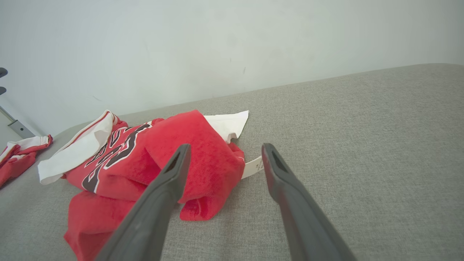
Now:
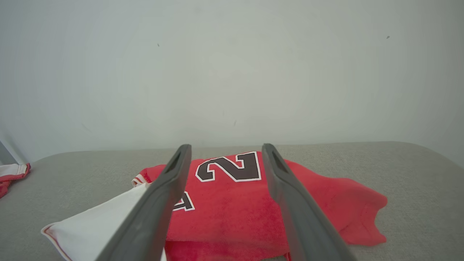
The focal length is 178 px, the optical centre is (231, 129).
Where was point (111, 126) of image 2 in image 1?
[120, 93]
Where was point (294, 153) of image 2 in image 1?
[311, 86]
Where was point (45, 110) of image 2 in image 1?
[56, 87]
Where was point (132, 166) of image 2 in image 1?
[145, 121]
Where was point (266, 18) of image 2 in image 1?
out of view
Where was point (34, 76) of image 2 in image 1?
[37, 53]
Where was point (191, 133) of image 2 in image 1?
[201, 89]
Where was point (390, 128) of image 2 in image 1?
[419, 55]
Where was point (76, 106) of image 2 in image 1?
[83, 77]
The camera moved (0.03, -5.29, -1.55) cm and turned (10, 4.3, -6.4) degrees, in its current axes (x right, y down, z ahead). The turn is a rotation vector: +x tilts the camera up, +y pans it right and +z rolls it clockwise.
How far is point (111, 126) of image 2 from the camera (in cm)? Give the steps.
In image 1: (120, 93)
Lens distortion: small
Without the rotation = (120, 93) rotated by (-10, -4.3, 6.4) degrees = (107, 110)
Parallax in y = 110 - 126 = -16 px
Pixels from centre = 110 - 129 = -19 px
Depth = (focal length * move down - pixels from centre * move ahead) / parallax = (178 * (-5.29) - (-19) * (-1.55)) / (-16) = (-941.62 - 29.45) / (-16) = -971.07 / (-16) = 60.7 cm
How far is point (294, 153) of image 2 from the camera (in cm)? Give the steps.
In image 1: (311, 86)
Lens distortion: small
Without the rotation = (311, 86) rotated by (-10, -4.3, 6.4) degrees = (296, 127)
Parallax in y = 127 - 153 = -26 px
Pixels from centre = 127 - 129 = -2 px
Depth = (focal length * move down - pixels from centre * move ahead) / parallax = (178 * (-5.29) - (-2) * (-1.55)) / (-26) = (-941.62 - 3.1) / (-26) = -944.72 / (-26) = 36.3 cm
